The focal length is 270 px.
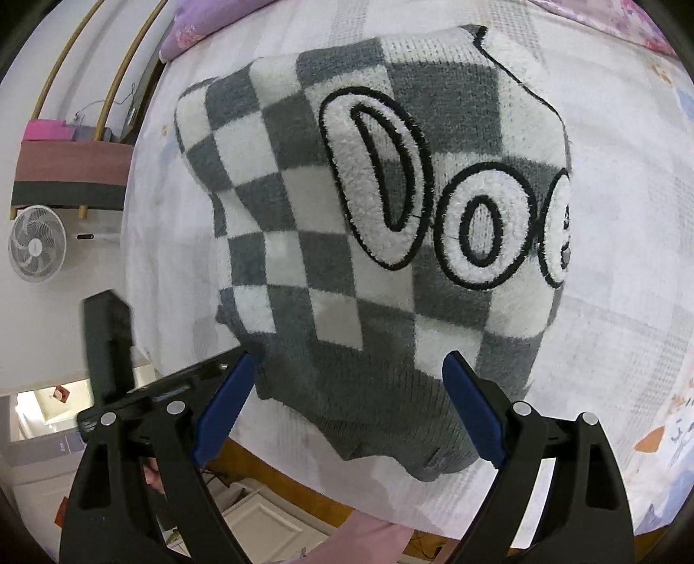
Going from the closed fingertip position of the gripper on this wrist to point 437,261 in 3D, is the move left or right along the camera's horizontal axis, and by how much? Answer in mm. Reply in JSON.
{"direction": "right", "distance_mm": 53}

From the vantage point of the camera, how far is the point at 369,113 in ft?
0.399

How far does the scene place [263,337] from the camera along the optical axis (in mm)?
273

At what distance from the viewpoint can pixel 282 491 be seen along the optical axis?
4.244 ft

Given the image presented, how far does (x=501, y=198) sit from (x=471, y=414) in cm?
10.5

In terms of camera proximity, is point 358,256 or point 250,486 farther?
point 250,486

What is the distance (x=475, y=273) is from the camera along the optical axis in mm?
142

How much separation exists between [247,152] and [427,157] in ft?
0.436

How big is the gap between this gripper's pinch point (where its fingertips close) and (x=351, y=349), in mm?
101

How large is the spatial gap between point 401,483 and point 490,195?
1.098 ft

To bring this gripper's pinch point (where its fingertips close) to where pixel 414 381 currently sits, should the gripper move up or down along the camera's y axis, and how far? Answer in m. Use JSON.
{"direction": "down", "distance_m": 0.042}

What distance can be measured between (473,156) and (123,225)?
895 millimetres

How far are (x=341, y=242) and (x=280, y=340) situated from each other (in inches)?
5.17

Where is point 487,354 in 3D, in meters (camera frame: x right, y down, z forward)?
(0.094, 0.048, 0.157)

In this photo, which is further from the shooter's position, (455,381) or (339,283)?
(339,283)

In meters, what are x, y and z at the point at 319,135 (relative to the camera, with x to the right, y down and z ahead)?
(-0.017, -0.090, 0.146)

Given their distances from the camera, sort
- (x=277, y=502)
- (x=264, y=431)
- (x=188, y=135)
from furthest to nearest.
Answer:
(x=277, y=502), (x=264, y=431), (x=188, y=135)

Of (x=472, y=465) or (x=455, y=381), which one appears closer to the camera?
(x=455, y=381)

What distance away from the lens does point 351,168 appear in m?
0.149

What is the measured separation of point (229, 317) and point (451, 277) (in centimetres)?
24.2

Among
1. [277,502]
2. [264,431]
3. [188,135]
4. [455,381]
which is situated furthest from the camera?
[277,502]

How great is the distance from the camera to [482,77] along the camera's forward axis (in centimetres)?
9.0

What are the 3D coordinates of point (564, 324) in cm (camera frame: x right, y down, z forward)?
(19.9, 3.8, 18.2)

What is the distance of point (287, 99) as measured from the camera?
0.448ft

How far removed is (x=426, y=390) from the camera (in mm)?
195

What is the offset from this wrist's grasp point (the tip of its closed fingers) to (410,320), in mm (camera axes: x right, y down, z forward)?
(44, -10, 55)

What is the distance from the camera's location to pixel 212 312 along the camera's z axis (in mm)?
400
